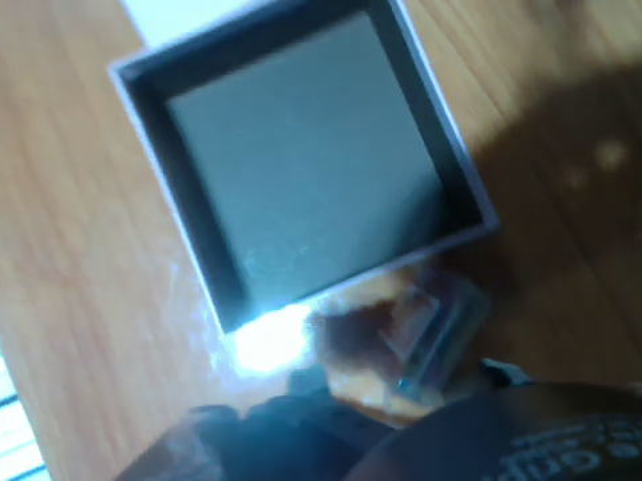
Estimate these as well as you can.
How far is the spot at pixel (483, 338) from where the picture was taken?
approx. 362 mm
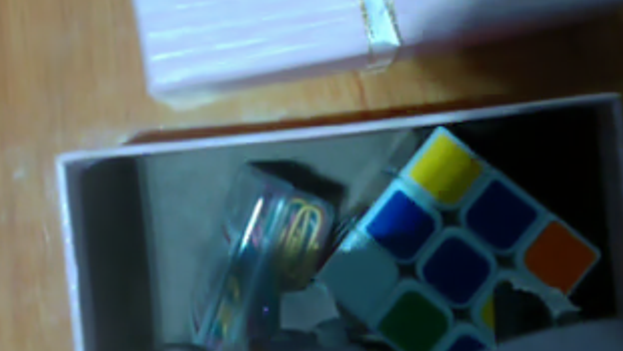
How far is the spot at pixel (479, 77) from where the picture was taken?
approx. 304 mm
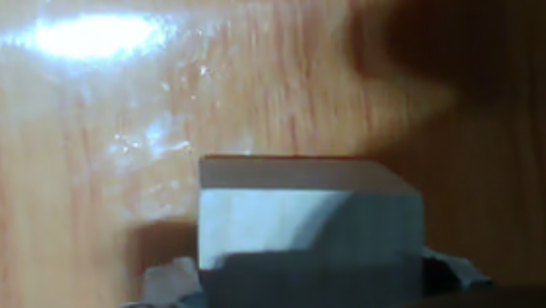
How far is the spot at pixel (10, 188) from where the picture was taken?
approx. 245 mm
